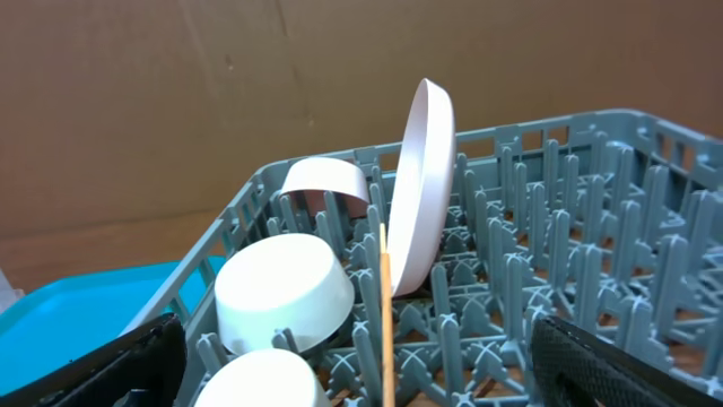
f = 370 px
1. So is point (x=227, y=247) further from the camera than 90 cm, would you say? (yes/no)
No.
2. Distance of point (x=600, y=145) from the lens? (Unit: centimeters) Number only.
46.0
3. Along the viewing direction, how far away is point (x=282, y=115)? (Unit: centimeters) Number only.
59.8
